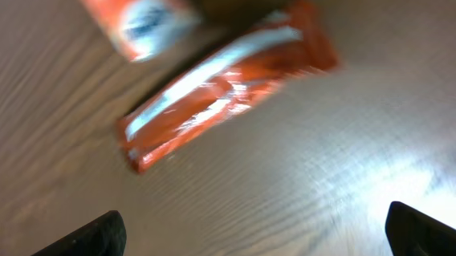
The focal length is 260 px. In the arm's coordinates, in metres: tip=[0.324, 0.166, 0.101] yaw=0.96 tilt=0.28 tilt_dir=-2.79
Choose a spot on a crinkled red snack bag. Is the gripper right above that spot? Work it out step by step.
Crinkled red snack bag: at (285, 50)
Spot straight below the gripper: (284, 142)
Offset right in the image ≈ 0.000 m
Offset up in the image ≈ 0.067 m
Image right, in the arm's axes = (cos(yaw), sin(yaw)) = (cos(0.96), sin(0.96)) = (0.574, 0.819)
Image up, in the arm's axes = (-sin(yaw), cos(yaw)) = (-0.819, 0.574)
Move = offset right × image right + offset up × image up = 0.000 × (0.574, 0.819) + 0.067 × (-0.819, 0.574) = (-0.055, 0.038) m
New position = tip + move = (0.324, 0.166) + (-0.055, 0.038) = (0.269, 0.204) m
Length of the move = √((-0.055)² + 0.038²) = 0.067 m
Lined up (within 0.02 m)? 0.067 ≥ 0.02, so no
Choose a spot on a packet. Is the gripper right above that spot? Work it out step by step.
Packet: at (144, 19)
Spot straight below the gripper: (284, 142)
Offset right in the image ≈ -0.090 m
Offset up in the image ≈ 0.086 m
Image right, in the arm's axes = (cos(yaw), sin(yaw)) = (cos(0.96), sin(0.96)) = (0.574, 0.819)
Image up, in the arm's axes = (-sin(yaw), cos(yaw)) = (-0.819, 0.574)
Move = offset right × image right + offset up × image up = -0.090 × (0.574, 0.819) + 0.086 × (-0.819, 0.574) = (-0.122, -0.024) m
New position = tip + move = (0.324, 0.166) + (-0.122, -0.024) = (0.202, 0.142) m
Length of the move = √((-0.122)² + (-0.024)²) = 0.124 m
Lined up (within 0.02 m)? 0.124 ≥ 0.02, so no
